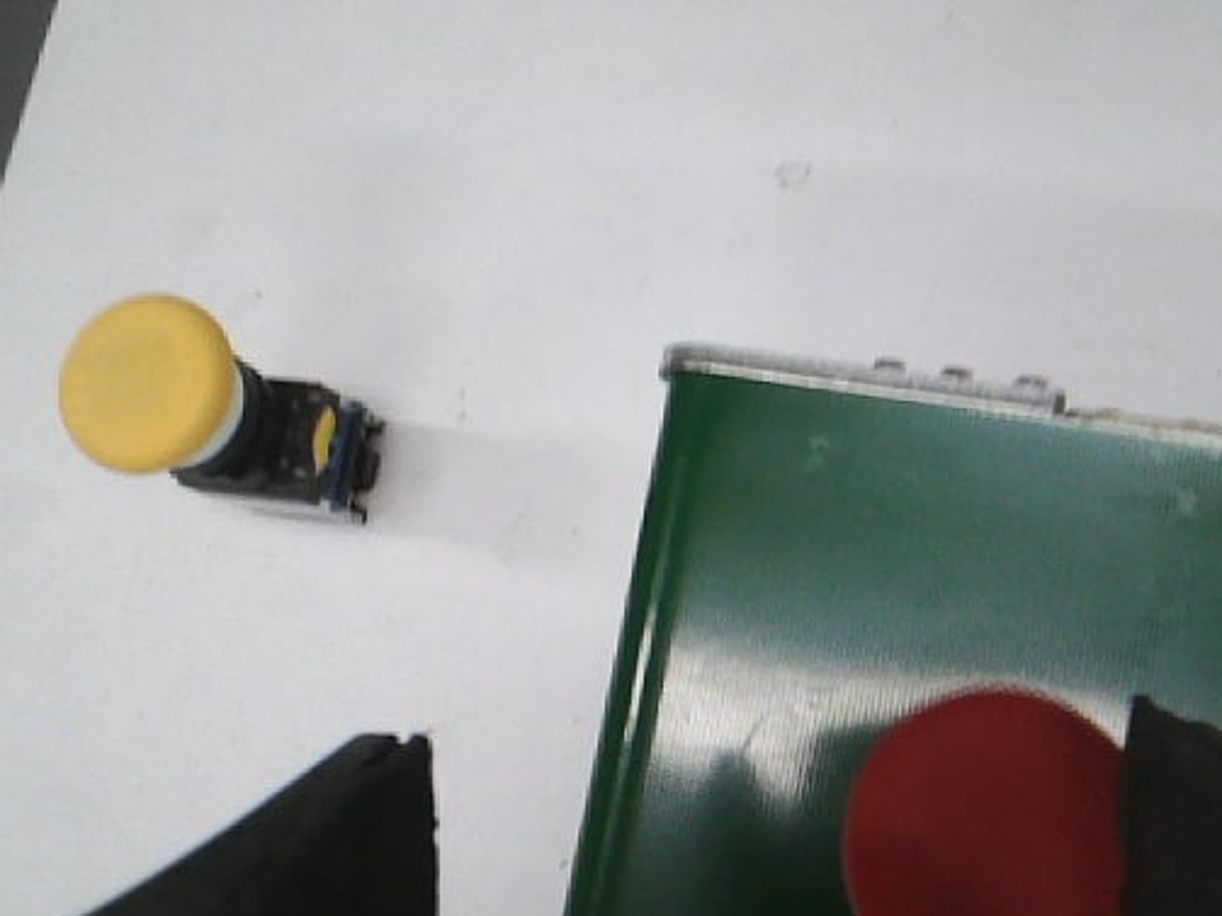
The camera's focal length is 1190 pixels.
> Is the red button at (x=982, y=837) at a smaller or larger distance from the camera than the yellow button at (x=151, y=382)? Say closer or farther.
Closer.
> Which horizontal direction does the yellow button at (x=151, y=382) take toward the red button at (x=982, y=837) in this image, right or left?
Right.
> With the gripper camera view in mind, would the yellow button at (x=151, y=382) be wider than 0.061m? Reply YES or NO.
NO.
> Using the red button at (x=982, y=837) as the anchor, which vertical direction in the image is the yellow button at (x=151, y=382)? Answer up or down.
Up.
